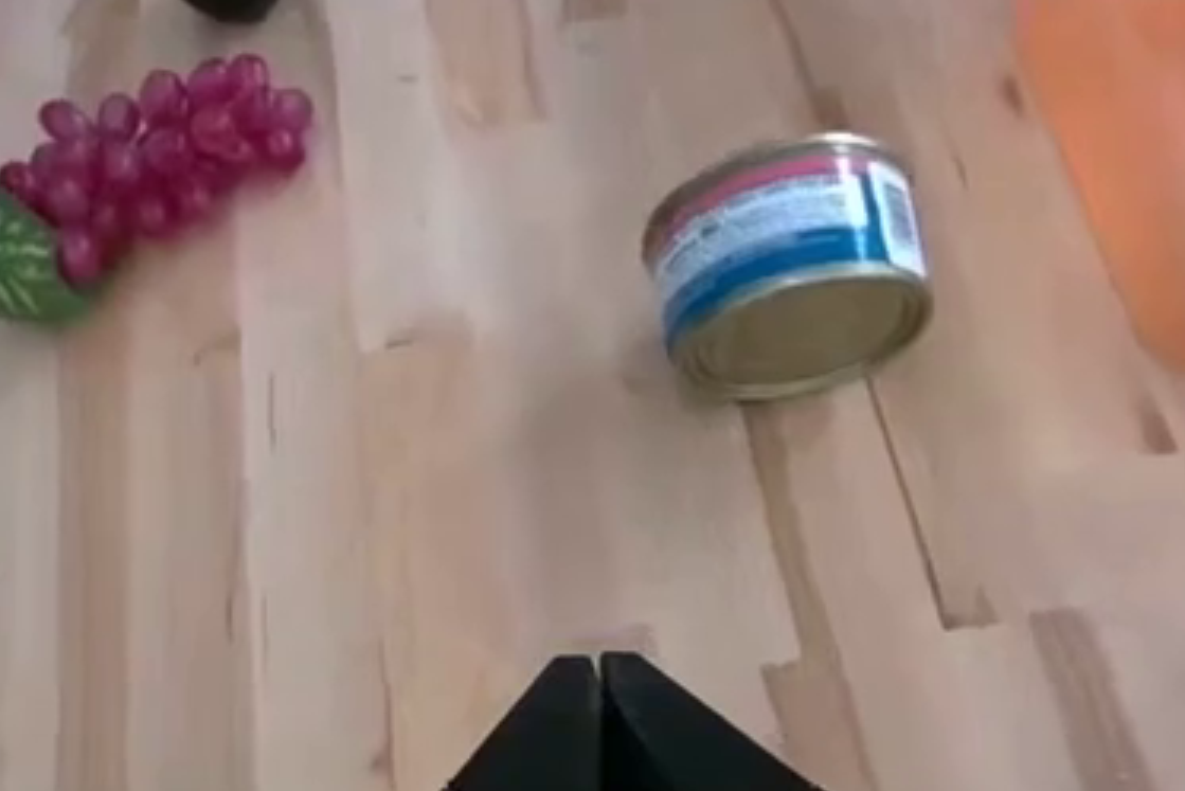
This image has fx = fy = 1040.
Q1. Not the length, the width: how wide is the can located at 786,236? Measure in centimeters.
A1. Around 7.4 centimeters

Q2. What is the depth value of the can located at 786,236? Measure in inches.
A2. Around 11.3 inches

